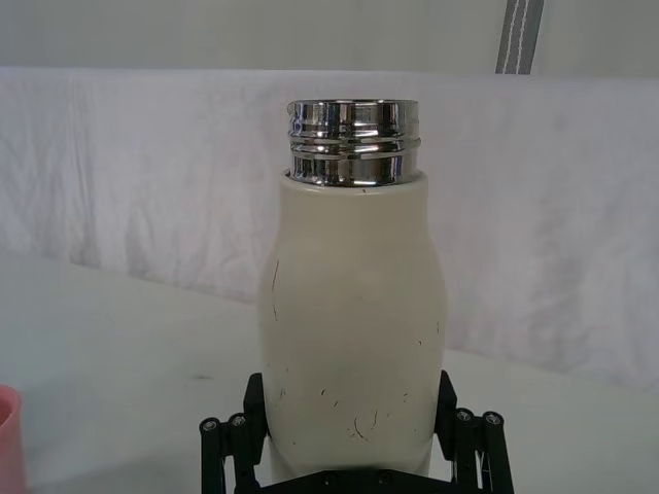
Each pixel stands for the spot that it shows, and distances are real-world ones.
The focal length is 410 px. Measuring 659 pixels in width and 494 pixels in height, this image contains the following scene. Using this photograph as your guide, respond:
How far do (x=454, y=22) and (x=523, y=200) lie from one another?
0.355 metres

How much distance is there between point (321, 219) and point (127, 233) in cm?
66.1

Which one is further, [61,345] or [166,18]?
[166,18]

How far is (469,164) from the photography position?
47.4 centimetres

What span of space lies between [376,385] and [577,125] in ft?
1.401

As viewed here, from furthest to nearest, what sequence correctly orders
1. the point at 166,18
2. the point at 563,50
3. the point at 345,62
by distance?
the point at 166,18
the point at 345,62
the point at 563,50

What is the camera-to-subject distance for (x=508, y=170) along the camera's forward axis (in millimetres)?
463

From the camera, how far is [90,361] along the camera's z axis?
16.27 inches

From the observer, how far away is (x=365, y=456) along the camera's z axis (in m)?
0.140

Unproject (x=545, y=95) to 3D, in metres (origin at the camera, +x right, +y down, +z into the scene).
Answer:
(0.228, -0.170, 0.432)

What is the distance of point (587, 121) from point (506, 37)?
0.271 meters

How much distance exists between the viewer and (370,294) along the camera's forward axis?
0.121 metres

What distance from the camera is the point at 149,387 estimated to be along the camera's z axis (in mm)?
381

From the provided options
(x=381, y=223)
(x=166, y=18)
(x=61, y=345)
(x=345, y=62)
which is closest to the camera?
(x=381, y=223)

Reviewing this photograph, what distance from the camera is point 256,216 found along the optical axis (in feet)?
1.931

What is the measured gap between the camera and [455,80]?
46.1 cm

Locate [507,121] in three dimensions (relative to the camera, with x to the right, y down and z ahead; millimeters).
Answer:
(194, -147, 450)

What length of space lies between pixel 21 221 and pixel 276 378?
0.853 m

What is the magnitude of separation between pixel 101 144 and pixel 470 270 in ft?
1.966

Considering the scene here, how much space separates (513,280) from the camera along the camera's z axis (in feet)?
1.616

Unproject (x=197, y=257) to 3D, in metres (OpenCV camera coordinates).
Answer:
(-0.217, 0.007, 0.647)

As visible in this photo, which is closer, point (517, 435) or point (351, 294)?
point (351, 294)

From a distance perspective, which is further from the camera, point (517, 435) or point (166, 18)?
point (166, 18)
